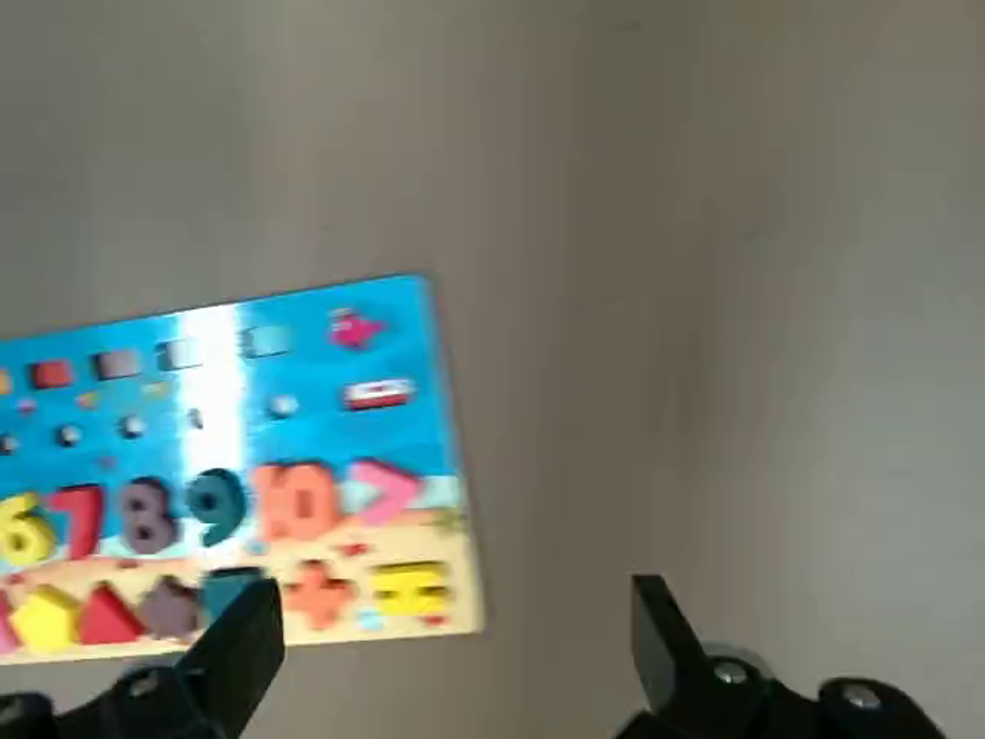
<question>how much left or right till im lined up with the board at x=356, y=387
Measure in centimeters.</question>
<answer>left by 5.7</answer>
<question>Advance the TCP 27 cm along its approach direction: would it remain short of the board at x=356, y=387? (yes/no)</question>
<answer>no</answer>
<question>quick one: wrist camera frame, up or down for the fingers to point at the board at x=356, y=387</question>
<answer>up</answer>
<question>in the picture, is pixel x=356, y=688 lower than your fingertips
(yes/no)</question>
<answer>yes</answer>
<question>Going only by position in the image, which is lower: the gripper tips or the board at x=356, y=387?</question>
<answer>the gripper tips</answer>
